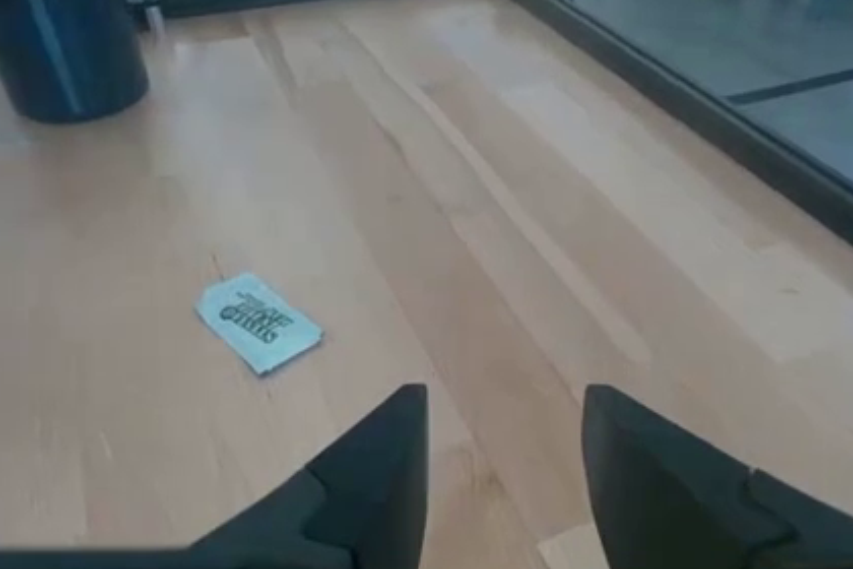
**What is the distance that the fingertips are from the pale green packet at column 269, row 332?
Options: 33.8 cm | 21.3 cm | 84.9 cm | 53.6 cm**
21.3 cm

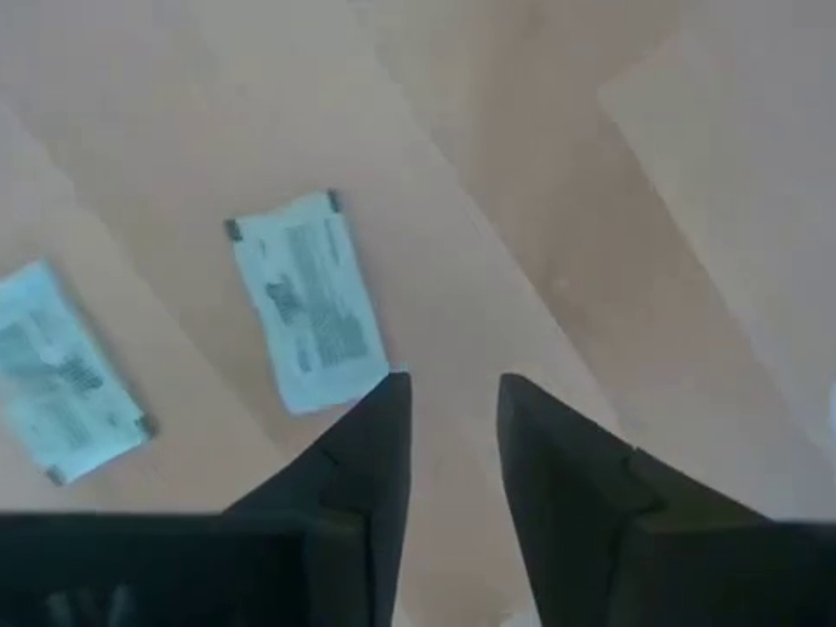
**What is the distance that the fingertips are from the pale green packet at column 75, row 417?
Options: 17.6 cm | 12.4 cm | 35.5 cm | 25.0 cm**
12.4 cm

